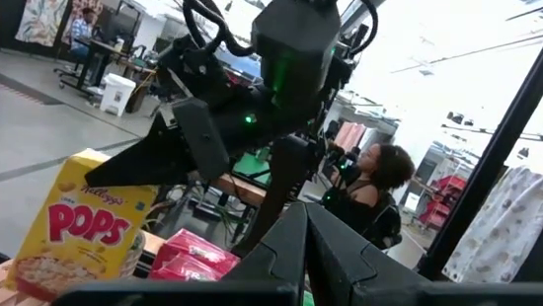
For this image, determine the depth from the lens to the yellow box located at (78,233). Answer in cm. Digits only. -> 26.8
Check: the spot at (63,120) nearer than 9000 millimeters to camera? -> Yes.
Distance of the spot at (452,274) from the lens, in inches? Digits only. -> 118.2
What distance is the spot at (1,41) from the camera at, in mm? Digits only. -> 4576
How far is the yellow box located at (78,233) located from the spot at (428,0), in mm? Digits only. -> 3705
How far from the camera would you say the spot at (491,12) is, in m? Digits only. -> 2.882
